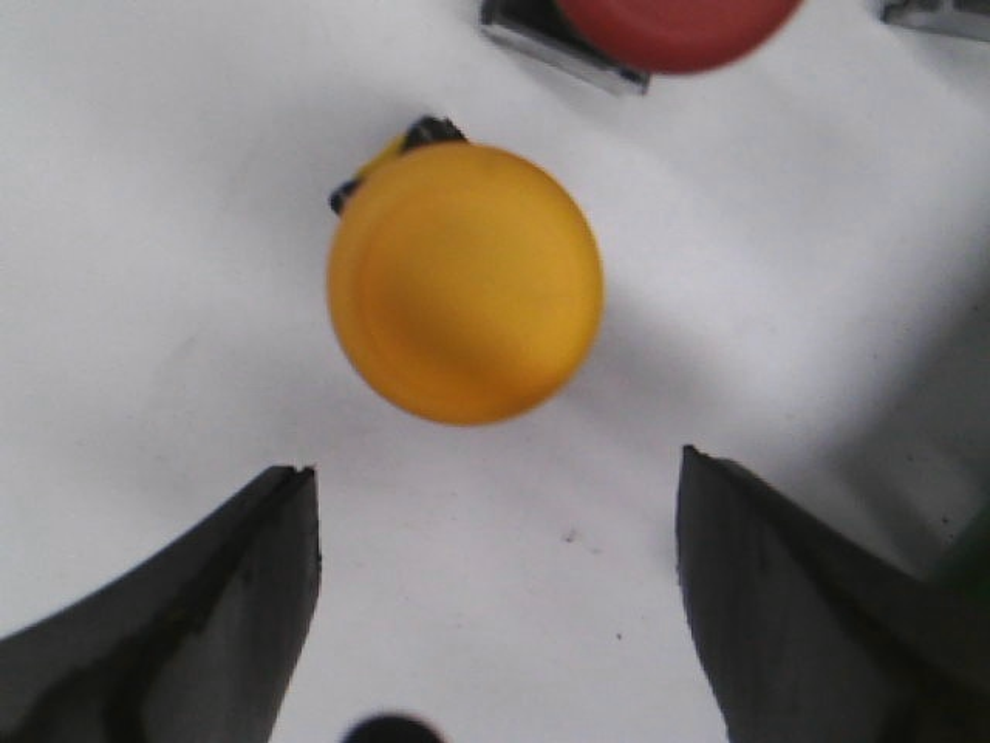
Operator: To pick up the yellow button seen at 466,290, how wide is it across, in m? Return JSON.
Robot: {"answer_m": 0.038}
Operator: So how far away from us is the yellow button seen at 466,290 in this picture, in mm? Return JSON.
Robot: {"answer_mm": 102}
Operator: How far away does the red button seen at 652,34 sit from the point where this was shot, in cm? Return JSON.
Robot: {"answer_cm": 9.7}
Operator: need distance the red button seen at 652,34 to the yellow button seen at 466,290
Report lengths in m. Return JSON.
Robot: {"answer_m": 0.040}
